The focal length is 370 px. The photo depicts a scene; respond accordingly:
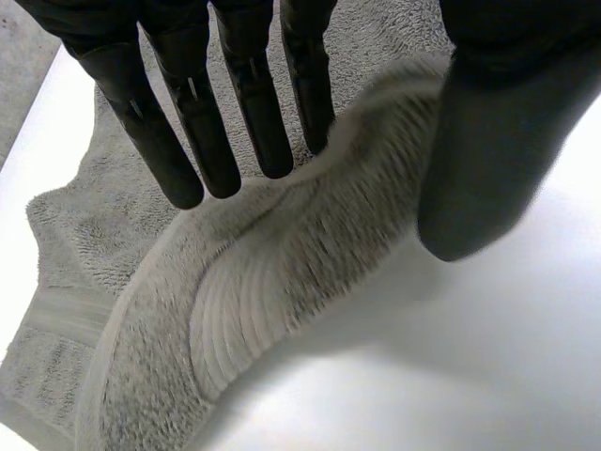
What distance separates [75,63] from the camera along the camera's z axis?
22.97 inches

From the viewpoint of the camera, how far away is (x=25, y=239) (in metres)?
0.440

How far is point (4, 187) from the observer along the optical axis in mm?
538

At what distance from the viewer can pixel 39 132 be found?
54.7cm

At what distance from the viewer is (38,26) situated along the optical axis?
62.8cm

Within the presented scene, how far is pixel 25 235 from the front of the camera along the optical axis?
443 millimetres
